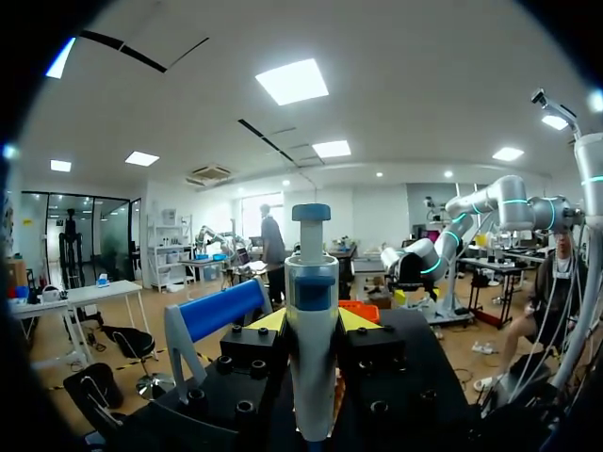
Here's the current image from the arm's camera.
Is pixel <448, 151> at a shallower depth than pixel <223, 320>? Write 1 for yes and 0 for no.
0
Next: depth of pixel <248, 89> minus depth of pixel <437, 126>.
-0.59 m.
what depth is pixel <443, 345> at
1.46 m.
